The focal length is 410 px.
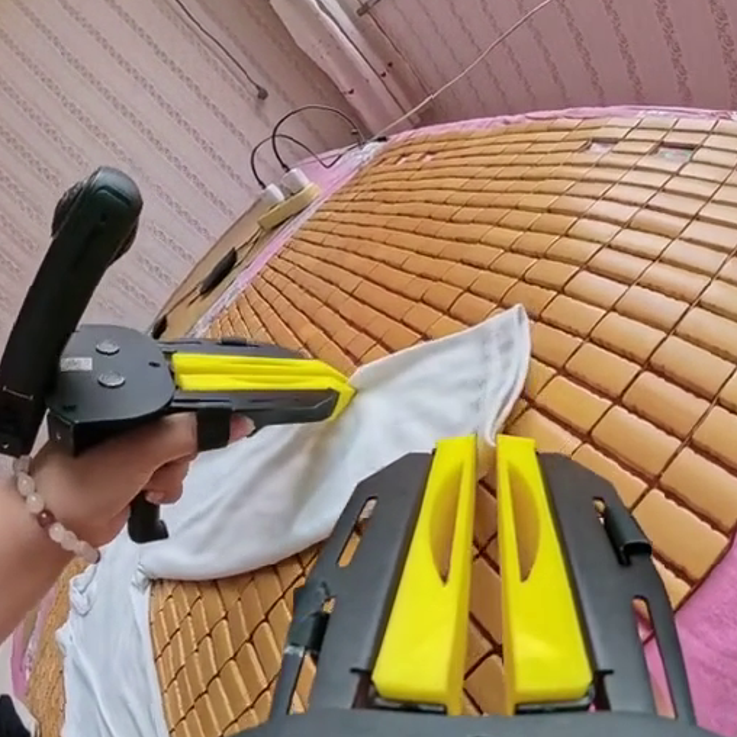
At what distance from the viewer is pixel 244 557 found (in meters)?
0.297

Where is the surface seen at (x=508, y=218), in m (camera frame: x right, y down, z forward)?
(0.119, -0.140, 0.346)

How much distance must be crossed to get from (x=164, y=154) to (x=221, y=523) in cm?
170.9

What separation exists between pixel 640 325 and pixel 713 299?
0.045m

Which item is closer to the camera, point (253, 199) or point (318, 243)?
point (318, 243)

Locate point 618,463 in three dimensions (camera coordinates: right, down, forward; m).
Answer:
(0.111, 0.041, 0.156)

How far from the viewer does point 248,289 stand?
80.2cm

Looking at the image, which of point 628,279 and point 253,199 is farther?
point 253,199

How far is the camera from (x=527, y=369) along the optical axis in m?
0.225

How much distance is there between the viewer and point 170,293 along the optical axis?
1.756 meters

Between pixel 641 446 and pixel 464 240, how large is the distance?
10.66 inches

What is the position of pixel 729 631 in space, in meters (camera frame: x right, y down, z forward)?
(0.130, 0.096, 0.088)

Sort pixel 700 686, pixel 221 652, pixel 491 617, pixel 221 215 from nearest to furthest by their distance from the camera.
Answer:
1. pixel 700 686
2. pixel 491 617
3. pixel 221 652
4. pixel 221 215

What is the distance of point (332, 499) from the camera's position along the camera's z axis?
0.265 meters

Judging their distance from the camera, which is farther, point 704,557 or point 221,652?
point 221,652

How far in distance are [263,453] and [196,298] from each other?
957 mm

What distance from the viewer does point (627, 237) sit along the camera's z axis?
235 mm

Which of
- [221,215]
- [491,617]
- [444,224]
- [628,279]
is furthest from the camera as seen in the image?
[221,215]

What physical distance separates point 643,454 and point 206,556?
0.357 meters

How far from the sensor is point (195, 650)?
293 millimetres

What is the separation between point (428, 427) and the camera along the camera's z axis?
245 millimetres

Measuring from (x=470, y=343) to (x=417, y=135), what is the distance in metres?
0.657

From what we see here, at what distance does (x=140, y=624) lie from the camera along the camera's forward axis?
37.5 centimetres
